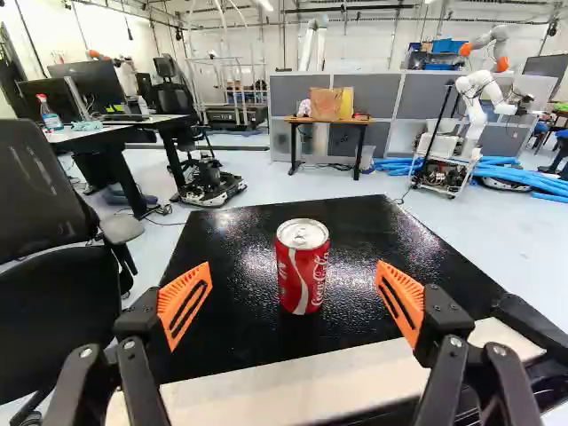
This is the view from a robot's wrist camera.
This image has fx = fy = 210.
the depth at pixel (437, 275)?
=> 30.5 cm
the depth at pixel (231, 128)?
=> 529.3 cm
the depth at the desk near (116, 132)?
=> 147.2 cm
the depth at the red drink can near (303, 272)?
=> 21.1 cm
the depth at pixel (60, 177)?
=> 66.2 cm
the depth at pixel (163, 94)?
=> 208.5 cm
